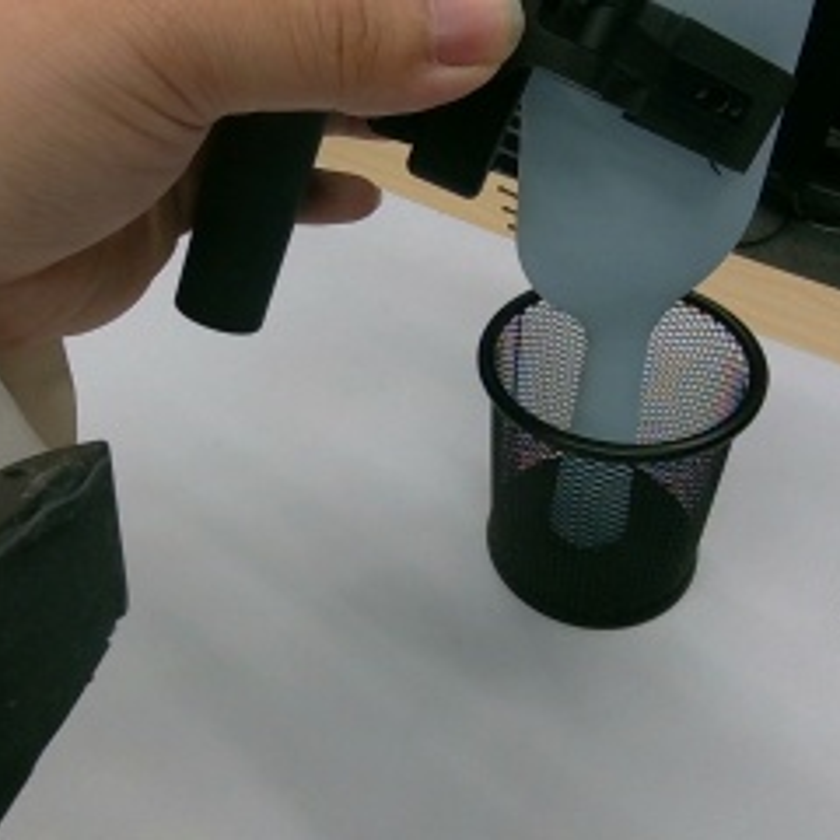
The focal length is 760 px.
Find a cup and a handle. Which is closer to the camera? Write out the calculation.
Cup: pixel (603, 502), depth ≈ 23.5 cm
Handle: pixel (264, 145), depth ≈ 18.1 cm
Comparison: 18.1 < 23.5
Closer to the camera: handle
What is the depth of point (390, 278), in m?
0.453
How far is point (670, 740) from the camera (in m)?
0.252
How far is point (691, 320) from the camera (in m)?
0.265
